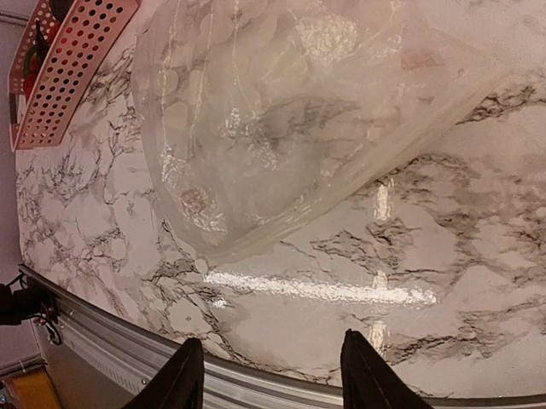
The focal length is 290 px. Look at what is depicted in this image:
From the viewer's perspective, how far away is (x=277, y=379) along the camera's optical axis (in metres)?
0.23

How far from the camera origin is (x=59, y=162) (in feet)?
1.31

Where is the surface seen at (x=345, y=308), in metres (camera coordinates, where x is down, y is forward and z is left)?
(0.076, 0.195, -0.057)

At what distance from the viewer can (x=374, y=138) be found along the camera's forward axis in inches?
7.02

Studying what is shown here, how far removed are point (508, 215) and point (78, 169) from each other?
47.5 centimetres

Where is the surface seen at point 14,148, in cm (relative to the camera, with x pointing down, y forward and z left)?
(-8.0, 32.2, 37.6)

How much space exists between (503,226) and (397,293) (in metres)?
0.08

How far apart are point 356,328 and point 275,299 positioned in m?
0.07

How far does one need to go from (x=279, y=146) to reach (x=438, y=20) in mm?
147

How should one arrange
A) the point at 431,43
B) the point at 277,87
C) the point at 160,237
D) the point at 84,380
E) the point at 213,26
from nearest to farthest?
1. the point at 431,43
2. the point at 277,87
3. the point at 213,26
4. the point at 160,237
5. the point at 84,380

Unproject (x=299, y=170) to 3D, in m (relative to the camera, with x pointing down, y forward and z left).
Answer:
(-0.022, 0.204, -0.024)

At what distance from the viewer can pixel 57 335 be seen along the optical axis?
47.5 cm

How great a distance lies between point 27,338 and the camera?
1.972 ft

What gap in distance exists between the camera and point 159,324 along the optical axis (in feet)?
0.97

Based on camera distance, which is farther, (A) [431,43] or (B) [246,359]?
(B) [246,359]

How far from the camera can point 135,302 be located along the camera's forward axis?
1.028ft

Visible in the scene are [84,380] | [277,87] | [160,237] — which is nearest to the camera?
[277,87]

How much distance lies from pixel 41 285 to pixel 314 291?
61.4 centimetres

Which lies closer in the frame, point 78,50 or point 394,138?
point 394,138

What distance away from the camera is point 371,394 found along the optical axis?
62mm

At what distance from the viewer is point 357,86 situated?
180mm

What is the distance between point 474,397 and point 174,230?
0.30 metres

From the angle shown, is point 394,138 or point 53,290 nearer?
point 394,138
